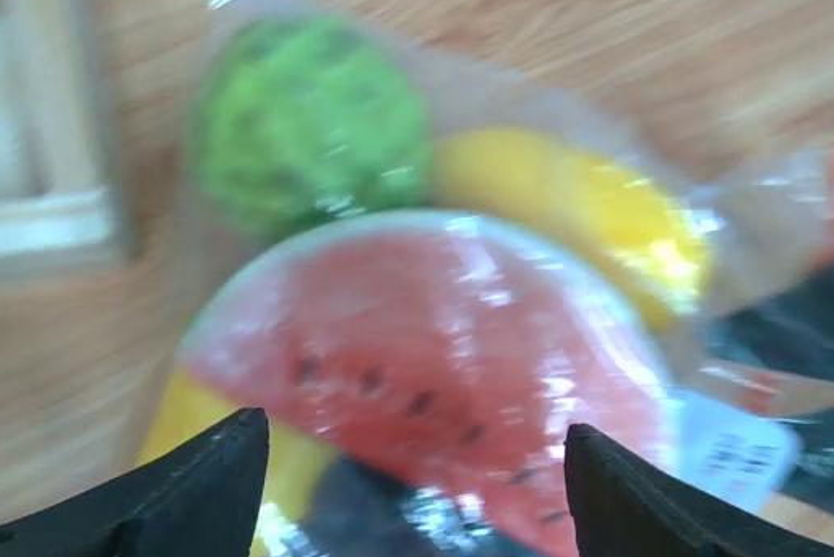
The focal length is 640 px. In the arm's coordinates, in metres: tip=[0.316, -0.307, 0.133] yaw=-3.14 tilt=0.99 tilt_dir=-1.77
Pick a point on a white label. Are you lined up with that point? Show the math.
White label: pixel (740, 453)
Where the gripper would land if lowered vertically: (381, 426)
Offset right in the image: about 0.114 m
Offset up in the image: about -0.006 m
Image right, in the arm's axes = (cos(yaw), sin(yaw)) = (cos(-3.14), sin(-3.14)) = (-1.000, -0.002)
Image up, in the arm's axes = (-sin(yaw), cos(yaw)) = (0.002, -1.000)
Move = offset right * image right + offset up * image up = 0.114 * (-1.000, -0.002) + (-0.006) * (0.002, -1.000) = (-0.114, 0.006) m
New position = tip + move = (0.316, -0.307) + (-0.114, 0.006) = (0.202, -0.301) m
Distance to move = sqrt((-0.114)^2 + 0.006^2) = 0.114 m
Lined up (within 0.02 m)? 0.114 >= 0.02, so no
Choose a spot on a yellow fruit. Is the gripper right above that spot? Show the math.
Yellow fruit: pixel (516, 176)
Where the gripper would land if lowered vertically: (381, 426)
Offset right in the image: about 0.042 m
Offset up in the image: about 0.080 m
Image right, in the arm's axes = (cos(yaw), sin(yaw)) = (cos(-3.14), sin(-3.14)) = (-1.000, -0.002)
Image up, in the arm's axes = (-sin(yaw), cos(yaw)) = (0.002, -1.000)
Move = offset right * image right + offset up * image up = 0.042 * (-1.000, -0.002) + 0.080 * (0.002, -1.000) = (-0.042, -0.080) m
New position = tip + move = (0.316, -0.307) + (-0.042, -0.080) = (0.274, -0.387) m
Distance to move = sqrt((-0.042)^2 + (-0.080)^2) = 0.090 m
Lined up (within 0.02 m)? 0.090 >= 0.02, so no
